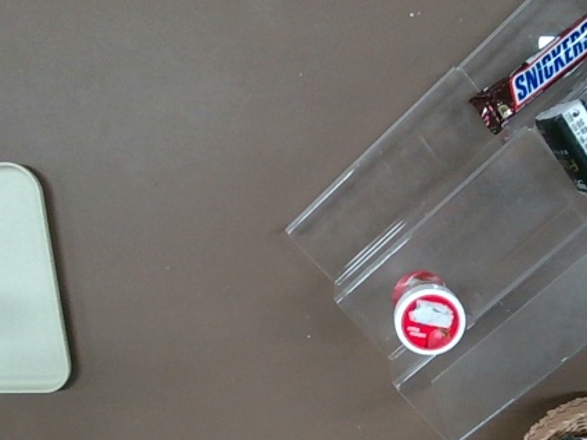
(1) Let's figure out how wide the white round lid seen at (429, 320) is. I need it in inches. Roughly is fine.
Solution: 2 inches
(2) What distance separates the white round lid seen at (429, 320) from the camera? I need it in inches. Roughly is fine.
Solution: 16 inches
